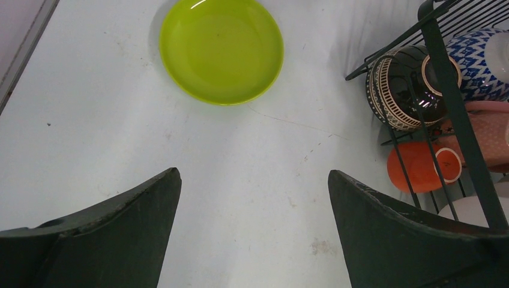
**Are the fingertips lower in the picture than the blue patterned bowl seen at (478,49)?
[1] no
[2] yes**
[2] yes

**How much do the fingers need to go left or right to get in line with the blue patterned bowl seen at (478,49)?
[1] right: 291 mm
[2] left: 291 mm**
[1] right: 291 mm

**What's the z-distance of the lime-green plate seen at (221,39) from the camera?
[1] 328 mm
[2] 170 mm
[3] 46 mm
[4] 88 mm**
[1] 328 mm

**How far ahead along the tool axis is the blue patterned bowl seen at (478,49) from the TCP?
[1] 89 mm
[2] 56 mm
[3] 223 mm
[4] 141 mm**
[3] 223 mm

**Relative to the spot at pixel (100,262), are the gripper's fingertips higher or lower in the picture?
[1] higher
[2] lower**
[1] higher

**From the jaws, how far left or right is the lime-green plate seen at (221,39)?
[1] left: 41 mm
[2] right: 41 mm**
[1] left: 41 mm

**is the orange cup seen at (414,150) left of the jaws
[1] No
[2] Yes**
[1] No

